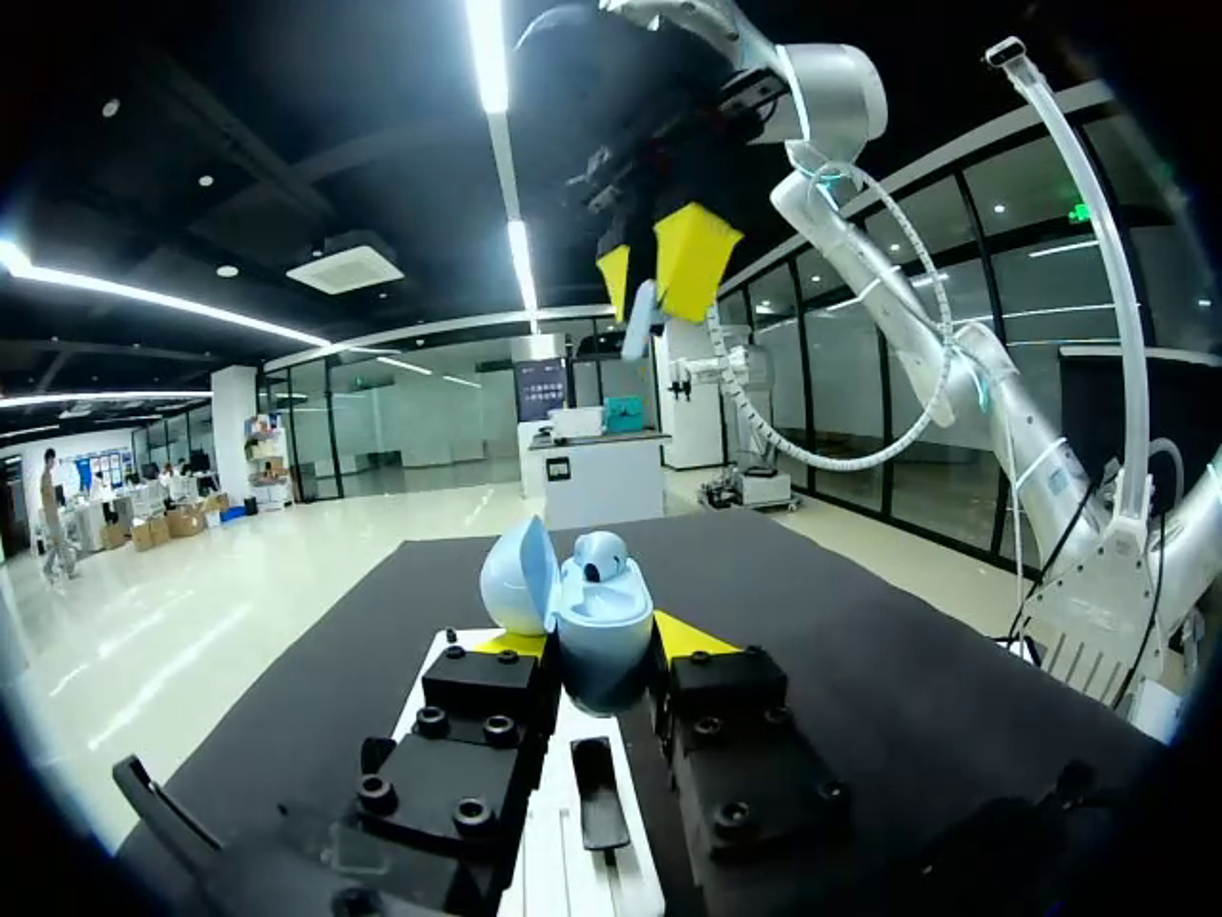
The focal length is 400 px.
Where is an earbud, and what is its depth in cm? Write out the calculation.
Location: (600, 553)
Edges: (577, 566), (623, 543)
Apparent size = sqrt((623 - 577)**2 + (566 - 543)**2) = 51 px
Actual size ~ 1.5 cm
Depth = focal length * actual size / apparent size = 400 * 1.5 / 51 = 11.8 cm
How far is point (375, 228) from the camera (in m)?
2.395
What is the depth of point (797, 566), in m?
0.472
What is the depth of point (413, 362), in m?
4.686
